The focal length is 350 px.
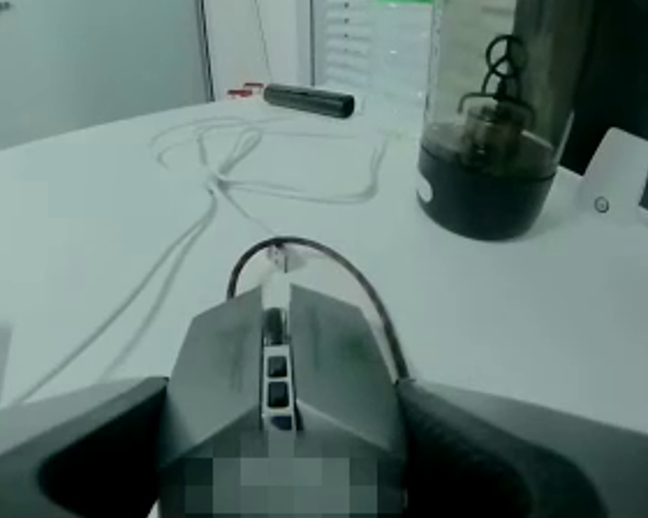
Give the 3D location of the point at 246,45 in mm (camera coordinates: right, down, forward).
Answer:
(-346, -999, 1421)

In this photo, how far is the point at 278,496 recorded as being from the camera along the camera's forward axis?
8.4 centimetres

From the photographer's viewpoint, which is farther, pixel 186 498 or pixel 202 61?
pixel 202 61

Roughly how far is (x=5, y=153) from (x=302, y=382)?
436 mm

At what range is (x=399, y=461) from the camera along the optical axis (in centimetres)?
9.6

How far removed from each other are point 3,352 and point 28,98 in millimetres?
1281

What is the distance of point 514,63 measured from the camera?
133 mm

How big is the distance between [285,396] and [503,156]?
0.14 metres

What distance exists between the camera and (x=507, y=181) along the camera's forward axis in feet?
0.54

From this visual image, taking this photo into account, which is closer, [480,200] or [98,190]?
[480,200]

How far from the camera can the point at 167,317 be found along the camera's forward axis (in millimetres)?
141

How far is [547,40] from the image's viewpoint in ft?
0.40

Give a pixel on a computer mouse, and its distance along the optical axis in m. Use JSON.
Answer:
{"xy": [276, 380], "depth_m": 0.104}

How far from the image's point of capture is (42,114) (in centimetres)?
92.3

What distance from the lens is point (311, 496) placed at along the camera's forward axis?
8.5 centimetres

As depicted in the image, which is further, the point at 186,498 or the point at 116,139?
the point at 116,139

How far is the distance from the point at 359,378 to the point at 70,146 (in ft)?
1.22

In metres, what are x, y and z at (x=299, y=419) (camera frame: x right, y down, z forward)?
(-0.006, 0.046, 0.096)
